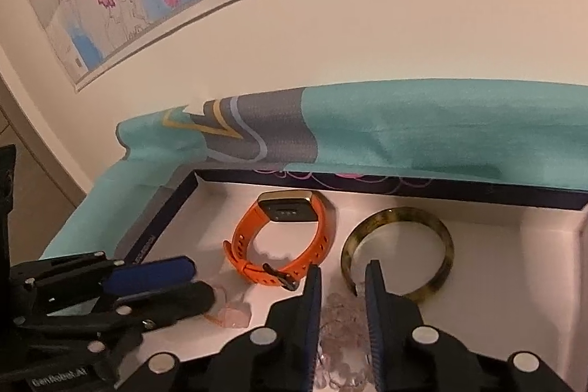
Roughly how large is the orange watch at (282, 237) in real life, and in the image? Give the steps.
Actual size ~ 6.7 cm
Edges: (250, 281), (317, 192)
Size in the image = sqrt((317 - 250)**2 + (281 - 192)**2) = 111 px
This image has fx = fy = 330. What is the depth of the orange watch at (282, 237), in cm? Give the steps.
Depth = focal length * actual size / size in the image = 330 * 6.7 / 111 = 19.9 cm
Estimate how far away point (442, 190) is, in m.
0.171
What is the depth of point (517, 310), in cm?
13.4
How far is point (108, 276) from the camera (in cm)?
15.4
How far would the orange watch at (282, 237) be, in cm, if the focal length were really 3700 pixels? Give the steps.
Depth = focal length * actual size / size in the image = 3700 * 6.7 / 111 = 223.3 cm
